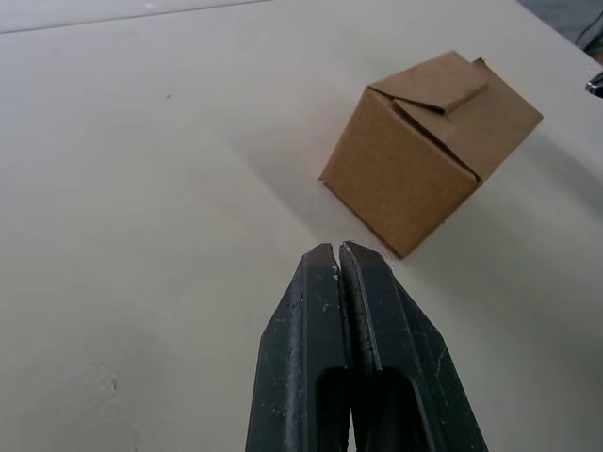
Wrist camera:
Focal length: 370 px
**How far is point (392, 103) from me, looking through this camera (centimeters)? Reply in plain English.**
The distance from the camera to point (392, 103) is 16.1 centimeters.

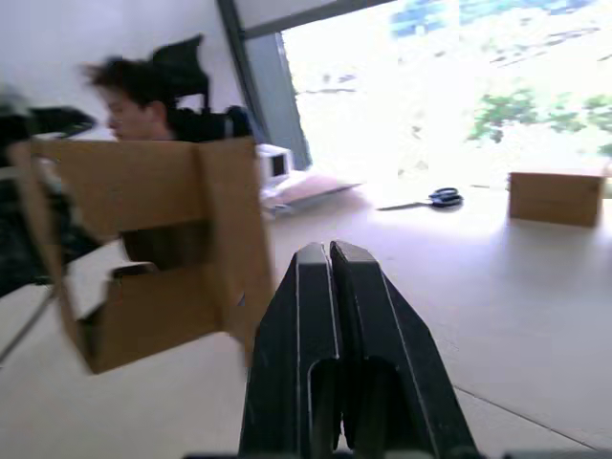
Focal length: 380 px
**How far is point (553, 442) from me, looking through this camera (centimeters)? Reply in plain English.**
The distance from the camera to point (553, 442) is 22.5 centimeters.

